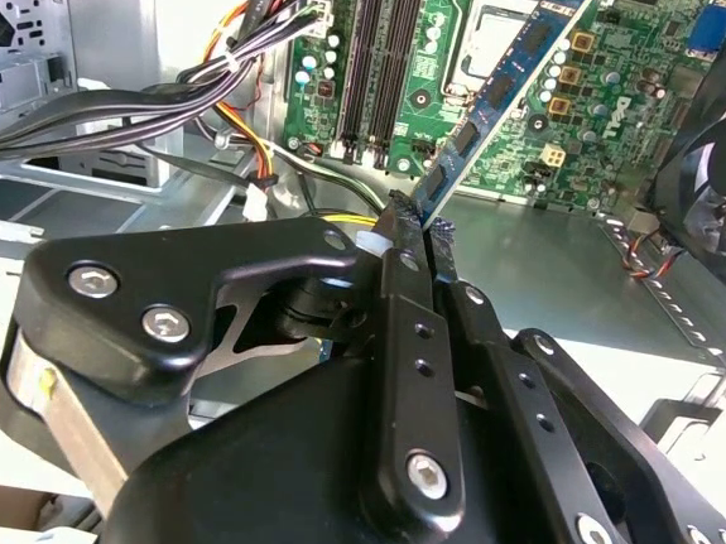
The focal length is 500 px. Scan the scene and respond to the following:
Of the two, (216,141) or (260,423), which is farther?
(216,141)

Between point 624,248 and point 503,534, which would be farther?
point 624,248

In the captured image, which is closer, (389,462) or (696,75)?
(389,462)

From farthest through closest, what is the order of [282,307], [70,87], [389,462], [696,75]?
[70,87]
[696,75]
[282,307]
[389,462]

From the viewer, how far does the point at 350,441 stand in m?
0.072

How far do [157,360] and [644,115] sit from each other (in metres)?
0.326

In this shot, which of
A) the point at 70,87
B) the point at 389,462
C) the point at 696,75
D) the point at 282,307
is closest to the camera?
the point at 389,462

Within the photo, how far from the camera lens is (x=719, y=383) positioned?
227 mm

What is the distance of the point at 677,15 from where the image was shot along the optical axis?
27.1 cm

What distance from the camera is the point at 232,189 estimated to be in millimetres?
258

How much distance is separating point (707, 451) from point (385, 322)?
22.9cm

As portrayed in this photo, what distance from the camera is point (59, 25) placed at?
0.304 metres

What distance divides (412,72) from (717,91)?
0.158m

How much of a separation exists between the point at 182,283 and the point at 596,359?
200 mm

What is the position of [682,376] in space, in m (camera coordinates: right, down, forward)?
(0.148, 0.049, 0.228)

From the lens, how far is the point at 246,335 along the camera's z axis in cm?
10.9

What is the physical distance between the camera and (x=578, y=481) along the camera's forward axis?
0.071 meters

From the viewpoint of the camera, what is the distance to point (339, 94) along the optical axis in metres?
0.302

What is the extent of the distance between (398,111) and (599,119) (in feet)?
0.408

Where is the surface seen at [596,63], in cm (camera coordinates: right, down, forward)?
(13.6, -12.2, 28.6)

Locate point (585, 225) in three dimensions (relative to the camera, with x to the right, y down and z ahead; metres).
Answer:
(0.150, -0.032, 0.334)

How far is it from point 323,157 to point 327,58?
63 mm

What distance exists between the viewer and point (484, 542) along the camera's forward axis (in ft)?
0.215
